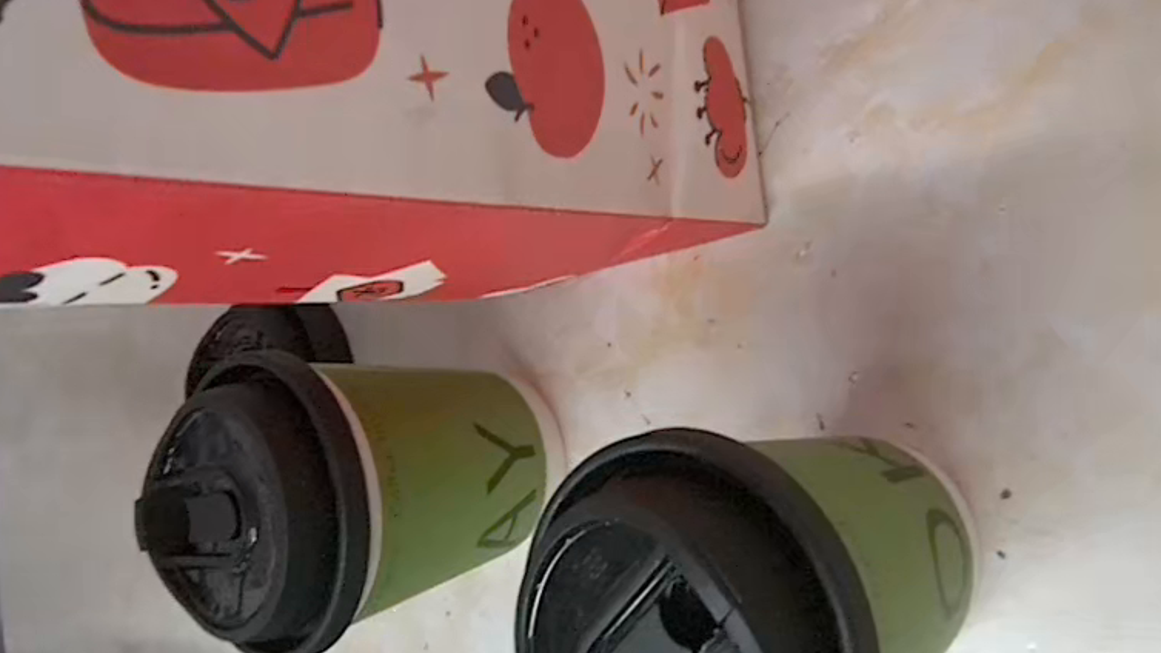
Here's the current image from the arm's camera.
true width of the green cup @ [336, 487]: 0.080 metres
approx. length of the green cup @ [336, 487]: 0.124 metres
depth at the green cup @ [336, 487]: 0.296 metres
